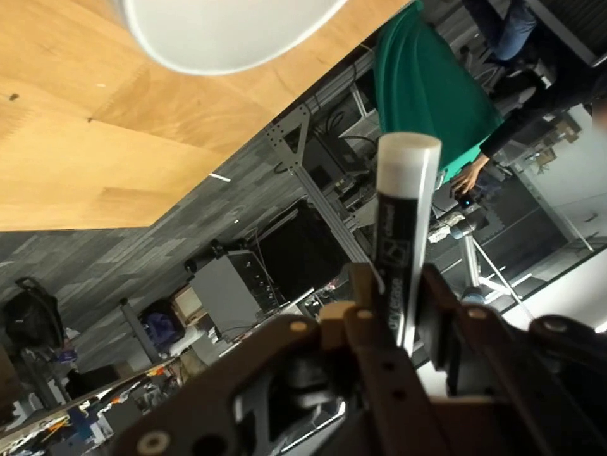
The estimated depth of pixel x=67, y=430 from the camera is 2.97 metres.
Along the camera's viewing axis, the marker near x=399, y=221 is 0.14 metres out.
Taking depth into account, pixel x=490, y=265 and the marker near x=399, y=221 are 5.18 metres apart.
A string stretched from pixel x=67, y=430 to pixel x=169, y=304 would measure 1.47 metres.
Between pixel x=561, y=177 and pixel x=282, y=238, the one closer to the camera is pixel x=282, y=238.
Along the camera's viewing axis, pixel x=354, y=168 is 2.68 metres out.
